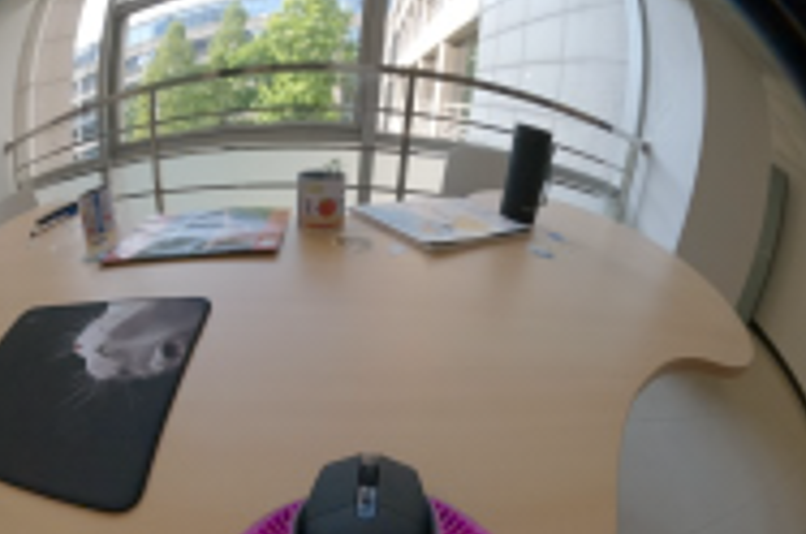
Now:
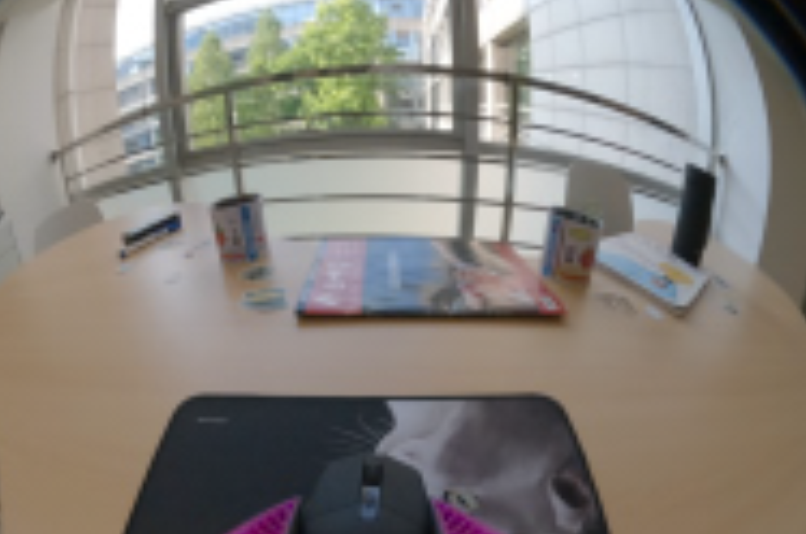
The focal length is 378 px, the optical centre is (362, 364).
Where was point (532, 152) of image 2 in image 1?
[431, 142]
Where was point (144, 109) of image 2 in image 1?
[84, 105]
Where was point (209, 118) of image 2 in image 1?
[137, 114]
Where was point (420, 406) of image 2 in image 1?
[122, 304]
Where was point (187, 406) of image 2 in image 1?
[24, 313]
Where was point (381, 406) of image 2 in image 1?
[104, 305]
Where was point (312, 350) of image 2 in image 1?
[94, 281]
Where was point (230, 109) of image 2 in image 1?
[154, 107]
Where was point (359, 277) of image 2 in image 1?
[153, 235]
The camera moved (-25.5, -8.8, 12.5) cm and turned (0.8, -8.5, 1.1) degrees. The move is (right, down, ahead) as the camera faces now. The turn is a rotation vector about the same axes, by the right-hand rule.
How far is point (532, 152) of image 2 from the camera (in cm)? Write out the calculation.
Match in image 1: (431, 142)
Lens distortion: too large to triangulate
Depth by eye ~ 144.5 cm
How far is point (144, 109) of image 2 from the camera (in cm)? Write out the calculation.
Match in image 1: (84, 105)
Lens distortion: too large to triangulate
Depth by eye ~ 139.7 cm
